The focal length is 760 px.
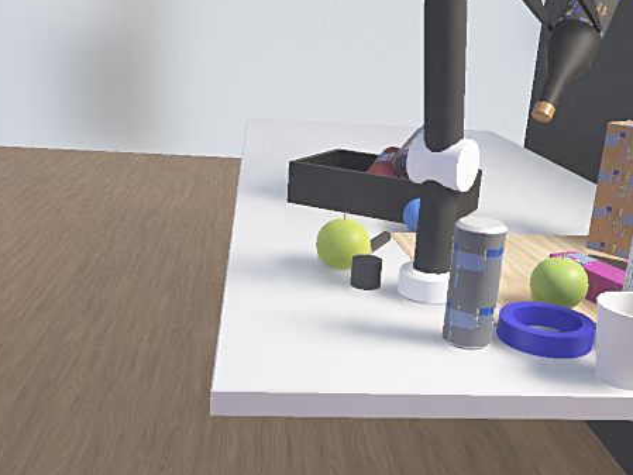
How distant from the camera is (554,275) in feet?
2.910

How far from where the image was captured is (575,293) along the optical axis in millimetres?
885

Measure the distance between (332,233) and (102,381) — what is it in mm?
1309

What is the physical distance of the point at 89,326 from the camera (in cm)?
243.9

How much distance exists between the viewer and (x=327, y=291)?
3.090 feet

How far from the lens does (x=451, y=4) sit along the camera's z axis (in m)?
0.799

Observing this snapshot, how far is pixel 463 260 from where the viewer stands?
767 mm

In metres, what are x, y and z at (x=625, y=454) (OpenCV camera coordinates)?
(0.744, 0.523, 1.776)

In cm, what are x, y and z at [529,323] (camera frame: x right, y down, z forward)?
(24.6, 9.9, 86.3)

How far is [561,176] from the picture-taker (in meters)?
1.805

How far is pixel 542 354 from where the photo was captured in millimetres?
779

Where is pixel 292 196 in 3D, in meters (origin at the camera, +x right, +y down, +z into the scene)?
(-0.043, -0.074, 1.375)

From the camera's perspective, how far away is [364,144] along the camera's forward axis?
2.093m

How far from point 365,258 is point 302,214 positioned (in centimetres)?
35.6

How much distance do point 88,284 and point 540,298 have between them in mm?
2211
